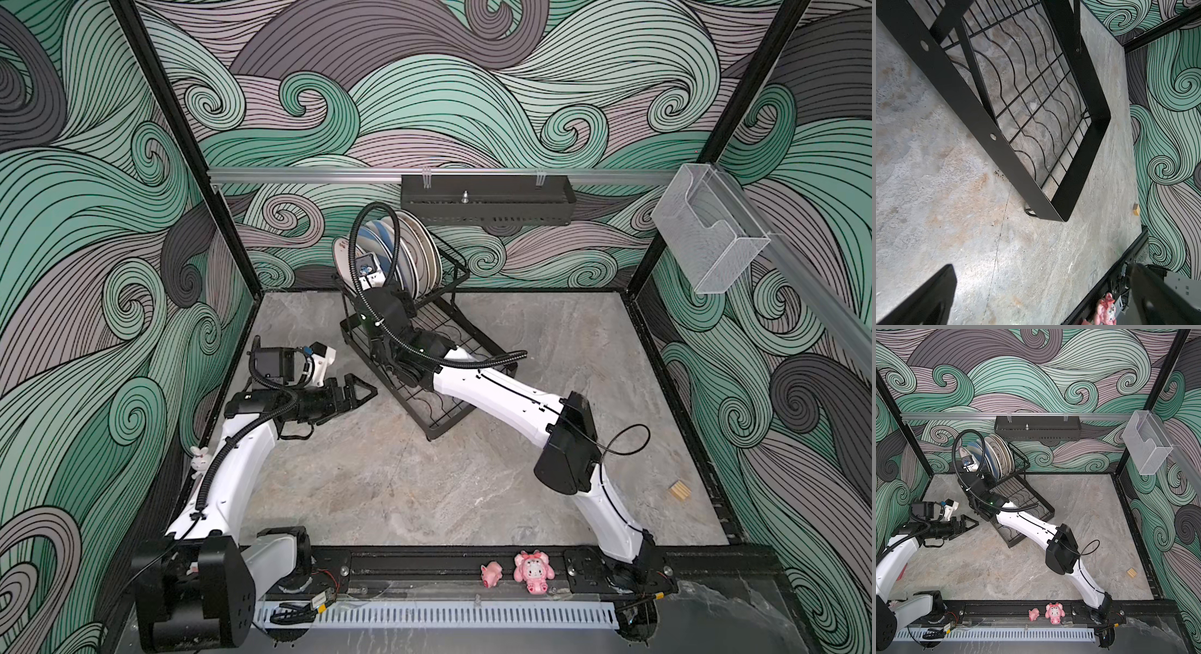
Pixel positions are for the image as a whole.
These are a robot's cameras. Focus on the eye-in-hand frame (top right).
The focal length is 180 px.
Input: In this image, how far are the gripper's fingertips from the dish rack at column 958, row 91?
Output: 6.7 inches
